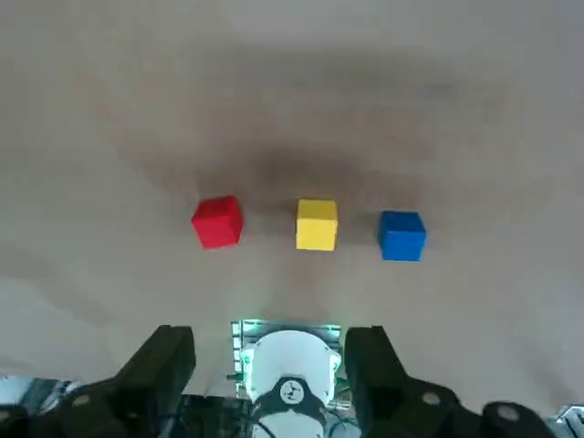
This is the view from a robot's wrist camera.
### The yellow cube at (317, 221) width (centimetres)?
5.0 centimetres

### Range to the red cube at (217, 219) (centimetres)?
43.6 centimetres

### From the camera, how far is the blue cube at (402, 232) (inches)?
17.6 inches

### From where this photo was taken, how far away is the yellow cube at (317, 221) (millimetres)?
438 millimetres

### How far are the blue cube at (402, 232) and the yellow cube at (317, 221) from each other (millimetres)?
110 millimetres

